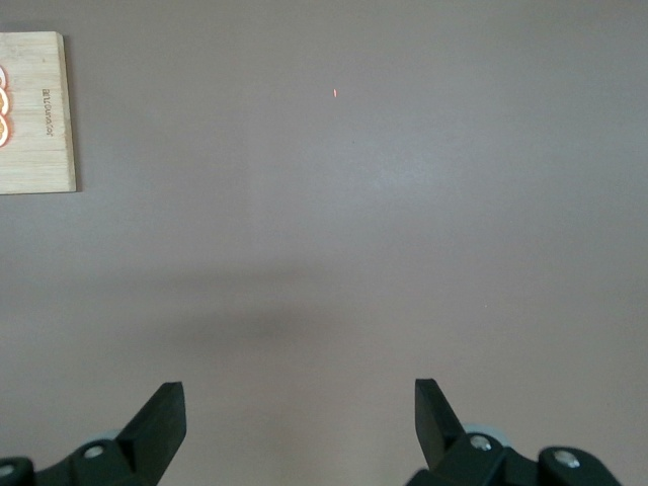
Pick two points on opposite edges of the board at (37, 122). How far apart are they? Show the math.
Real size: about 23.8 cm
Edges: (37, 32), (37, 192)
Size in pixels = 192 - 32 = 160 px
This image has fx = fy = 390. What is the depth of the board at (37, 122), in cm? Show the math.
Distance = focal length * real size / size in pixels = 390 * 23.8 / 160 = 58.0 cm
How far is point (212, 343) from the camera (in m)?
0.64
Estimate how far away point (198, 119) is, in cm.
60.3
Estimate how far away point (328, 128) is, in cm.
60.2
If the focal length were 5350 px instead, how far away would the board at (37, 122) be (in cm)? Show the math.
Distance = focal length * real size / size in pixels = 5350 * 23.8 / 160 = 795.8 cm
